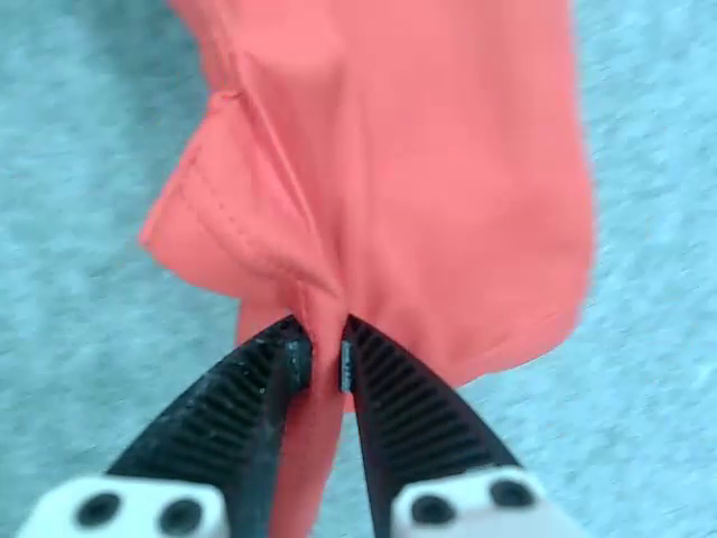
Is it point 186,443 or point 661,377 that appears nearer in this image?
point 186,443

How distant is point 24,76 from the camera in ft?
0.485

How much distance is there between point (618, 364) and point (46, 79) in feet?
0.869

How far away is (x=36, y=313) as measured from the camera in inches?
7.06

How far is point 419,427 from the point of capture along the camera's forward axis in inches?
3.78

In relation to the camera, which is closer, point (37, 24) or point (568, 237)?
point (37, 24)

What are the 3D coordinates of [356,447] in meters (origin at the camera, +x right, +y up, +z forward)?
(0.002, -0.087, 0.238)

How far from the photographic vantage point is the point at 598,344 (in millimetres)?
243

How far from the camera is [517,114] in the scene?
18.2 centimetres

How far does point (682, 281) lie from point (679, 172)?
56mm

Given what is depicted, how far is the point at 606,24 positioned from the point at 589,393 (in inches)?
6.73

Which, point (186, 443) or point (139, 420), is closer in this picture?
point (186, 443)

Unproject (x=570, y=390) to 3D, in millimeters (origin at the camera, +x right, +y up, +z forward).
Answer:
(108, -63, 252)

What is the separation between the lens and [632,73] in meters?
0.188

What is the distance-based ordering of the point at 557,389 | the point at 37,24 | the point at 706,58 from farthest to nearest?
the point at 557,389 → the point at 706,58 → the point at 37,24

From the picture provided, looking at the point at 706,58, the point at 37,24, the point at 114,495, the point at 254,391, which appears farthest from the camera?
the point at 706,58

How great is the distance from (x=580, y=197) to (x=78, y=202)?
0.588ft

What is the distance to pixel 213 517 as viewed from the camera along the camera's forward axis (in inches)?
2.82

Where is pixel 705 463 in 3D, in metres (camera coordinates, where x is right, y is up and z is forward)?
(0.212, -0.120, 0.304)

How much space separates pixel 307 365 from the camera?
0.129m

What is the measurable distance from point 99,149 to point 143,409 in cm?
10.5

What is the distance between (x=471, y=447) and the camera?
9.0 cm
